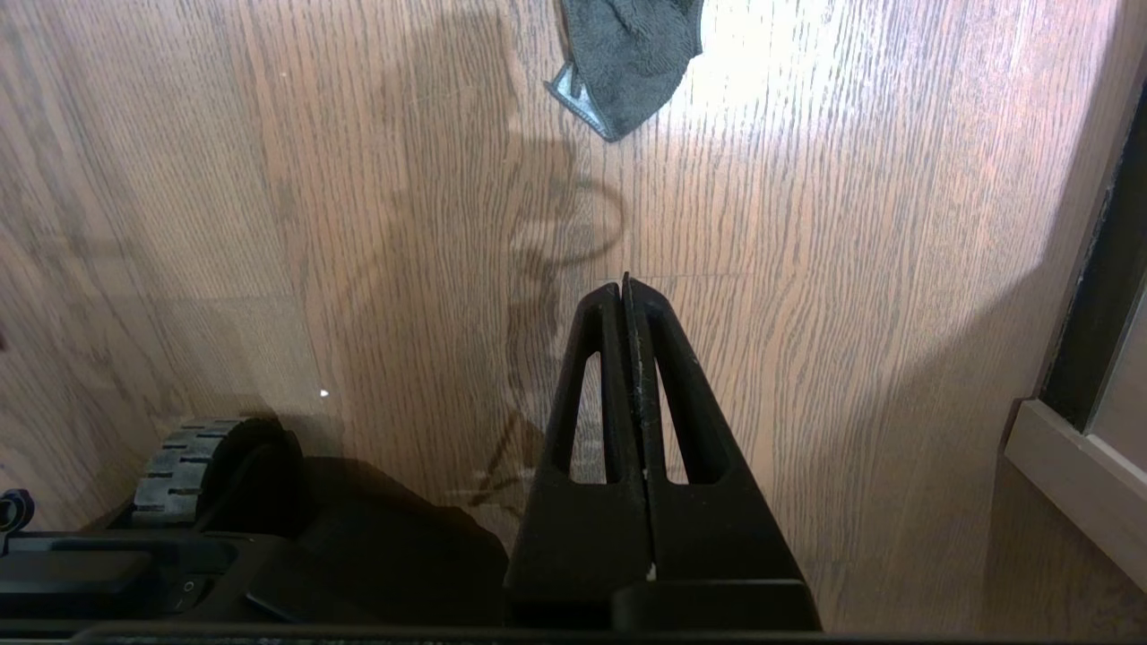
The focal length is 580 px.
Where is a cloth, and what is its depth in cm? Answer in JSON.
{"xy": [628, 54], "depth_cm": 35.9}
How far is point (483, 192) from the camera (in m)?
0.443
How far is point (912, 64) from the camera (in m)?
0.401
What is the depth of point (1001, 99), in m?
0.407
